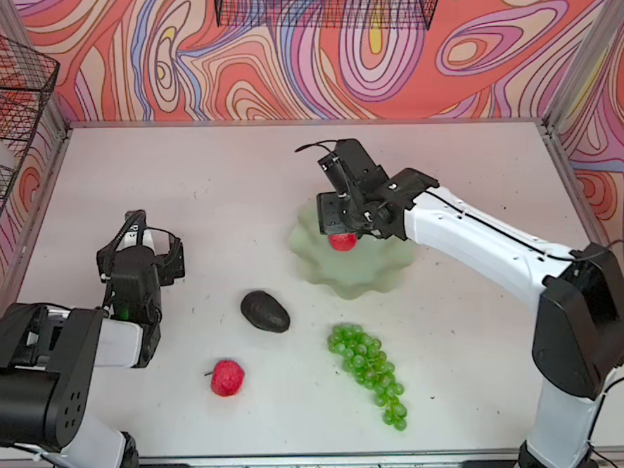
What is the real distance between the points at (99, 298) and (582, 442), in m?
0.648
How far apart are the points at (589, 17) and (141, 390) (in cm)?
113.7
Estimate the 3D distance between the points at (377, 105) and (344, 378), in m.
0.661
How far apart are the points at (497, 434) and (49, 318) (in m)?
0.707
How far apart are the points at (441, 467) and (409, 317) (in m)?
0.247
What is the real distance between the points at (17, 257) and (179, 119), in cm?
46.4
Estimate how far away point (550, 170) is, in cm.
116.7
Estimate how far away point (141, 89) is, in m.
1.205
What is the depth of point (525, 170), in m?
1.163
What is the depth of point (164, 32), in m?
1.091
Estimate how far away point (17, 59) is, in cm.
86.0
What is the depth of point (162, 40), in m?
1.110
